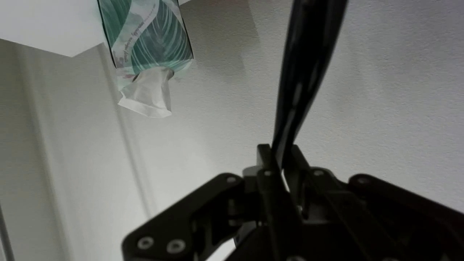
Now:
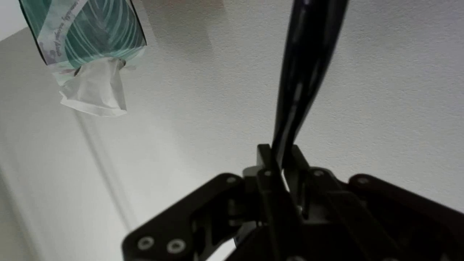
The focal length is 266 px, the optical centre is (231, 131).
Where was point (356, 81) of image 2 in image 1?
[381, 105]
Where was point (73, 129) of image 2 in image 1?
[116, 138]
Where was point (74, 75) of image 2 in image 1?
[132, 81]
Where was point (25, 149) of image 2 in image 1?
[72, 155]
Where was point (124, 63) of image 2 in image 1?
[173, 73]
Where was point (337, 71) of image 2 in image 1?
[362, 96]
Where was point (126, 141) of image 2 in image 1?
[161, 152]
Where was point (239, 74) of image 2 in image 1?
[269, 96]
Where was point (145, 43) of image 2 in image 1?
[192, 57]
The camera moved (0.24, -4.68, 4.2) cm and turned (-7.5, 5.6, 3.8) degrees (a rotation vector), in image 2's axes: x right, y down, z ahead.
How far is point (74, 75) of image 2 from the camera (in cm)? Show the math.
Match in image 1: (132, 81)
Lens distortion: small
Corrected for the turn = (132, 81) rotated by (7.5, -5.6, -3.8) degrees = (93, 49)
Disparity in y = 49 - 75 = -26 px
Pixels from centre = 49 - 131 = -82 px
Depth = (focal length · move down - pixels from centre · move ahead) / disparity = (266 · (-4.68) - (-82) · 4.2) / (-26) = (-1244.88 - (-344.4)) / (-26) = -900.48 / (-26) = 34.6 cm
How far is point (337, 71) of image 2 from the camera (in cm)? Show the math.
Match in image 1: (362, 96)
Lens distortion: small
Corrected for the turn = (362, 96) rotated by (7.5, -5.6, -3.8) degrees = (331, 54)
Disparity in y = 54 - 71 = -17 px
Pixels from centre = 54 - 131 = -77 px
Depth = (focal length · move down - pixels from centre · move ahead) / disparity = (266 · (-4.68) - (-77) · 4.2) / (-17) = (-1244.88 - (-323.4)) / (-17) = -921.48 / (-17) = 54.2 cm
